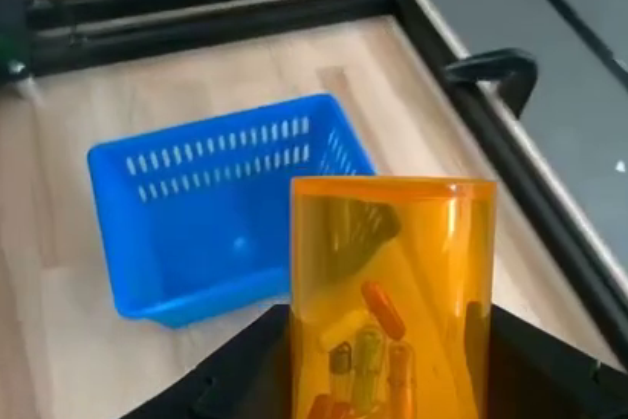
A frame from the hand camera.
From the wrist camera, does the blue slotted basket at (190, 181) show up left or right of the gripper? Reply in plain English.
Compared with the jaws, the blue slotted basket at (190, 181) is off to the left.
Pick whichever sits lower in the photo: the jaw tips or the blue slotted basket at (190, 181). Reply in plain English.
In the photo, the jaw tips appear lower than the blue slotted basket at (190, 181).
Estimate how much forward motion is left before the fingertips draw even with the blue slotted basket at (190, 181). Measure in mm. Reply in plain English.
The forward offset of the blue slotted basket at (190, 181) from the gripper's fingertips along the gripper's axis is 225 mm.
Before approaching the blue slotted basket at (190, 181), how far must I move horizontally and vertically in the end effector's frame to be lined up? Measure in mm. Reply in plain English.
To center the blue slotted basket at (190, 181) on the tool axis, the gripper moves 111 mm left and 23 mm down.
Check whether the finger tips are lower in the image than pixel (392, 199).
Yes.
